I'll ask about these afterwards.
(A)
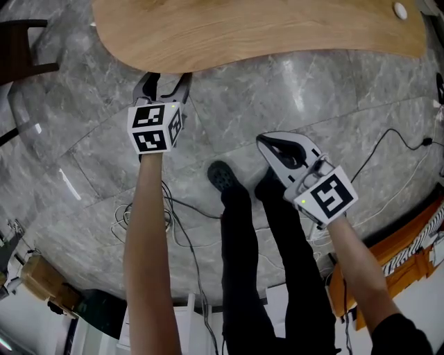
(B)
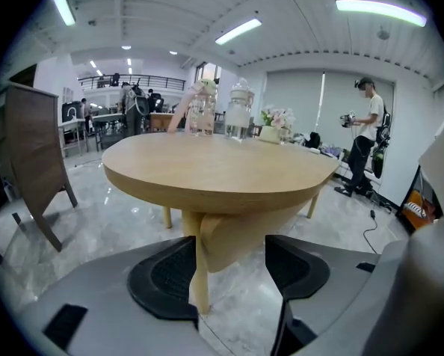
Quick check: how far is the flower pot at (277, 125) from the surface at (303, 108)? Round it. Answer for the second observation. 3.1 m
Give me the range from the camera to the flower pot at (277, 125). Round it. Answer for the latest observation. 0.5 m
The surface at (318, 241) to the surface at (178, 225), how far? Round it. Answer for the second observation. 0.8 m
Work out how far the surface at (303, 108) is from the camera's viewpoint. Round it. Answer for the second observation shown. 2.3 m
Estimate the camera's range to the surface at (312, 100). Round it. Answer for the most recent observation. 2.0 m
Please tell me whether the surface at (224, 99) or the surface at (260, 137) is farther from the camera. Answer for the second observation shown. The surface at (224, 99)
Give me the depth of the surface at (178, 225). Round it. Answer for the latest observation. 0.6 m
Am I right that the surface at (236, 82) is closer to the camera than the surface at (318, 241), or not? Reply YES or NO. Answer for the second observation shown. NO
